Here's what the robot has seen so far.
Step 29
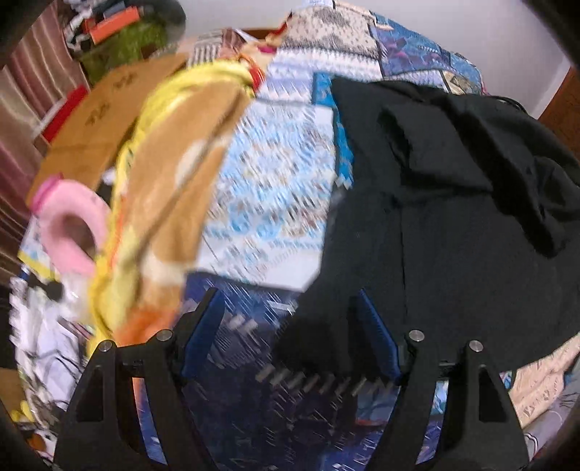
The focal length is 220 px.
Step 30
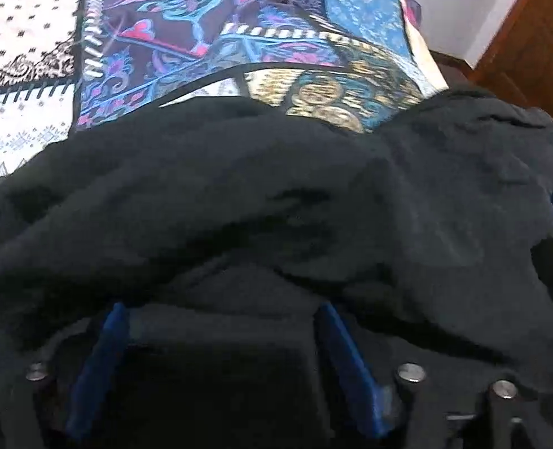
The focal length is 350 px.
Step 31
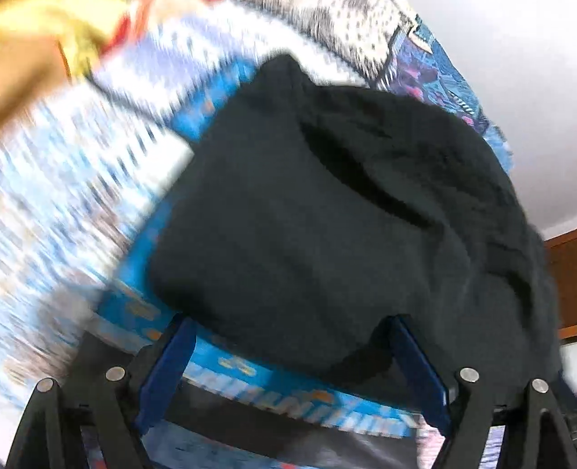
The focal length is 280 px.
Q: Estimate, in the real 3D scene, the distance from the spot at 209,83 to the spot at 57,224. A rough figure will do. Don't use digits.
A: sixteen centimetres
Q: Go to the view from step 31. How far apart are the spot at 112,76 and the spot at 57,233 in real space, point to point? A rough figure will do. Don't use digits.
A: thirteen centimetres
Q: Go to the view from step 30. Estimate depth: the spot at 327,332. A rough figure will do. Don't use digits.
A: ten centimetres
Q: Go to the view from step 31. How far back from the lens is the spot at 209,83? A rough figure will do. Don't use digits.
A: twenty centimetres
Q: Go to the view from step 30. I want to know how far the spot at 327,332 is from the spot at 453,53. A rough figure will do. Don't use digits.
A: two hundred twenty-six centimetres
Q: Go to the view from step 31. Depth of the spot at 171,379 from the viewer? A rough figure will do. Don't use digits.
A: eight centimetres
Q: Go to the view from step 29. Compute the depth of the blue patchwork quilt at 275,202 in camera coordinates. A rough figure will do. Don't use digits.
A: twenty-one centimetres
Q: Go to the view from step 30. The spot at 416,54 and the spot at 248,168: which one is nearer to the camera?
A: the spot at 248,168
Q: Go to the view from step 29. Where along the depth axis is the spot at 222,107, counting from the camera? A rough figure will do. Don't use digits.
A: twenty-one centimetres
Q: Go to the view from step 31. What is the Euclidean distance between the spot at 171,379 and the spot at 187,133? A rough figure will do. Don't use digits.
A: sixteen centimetres
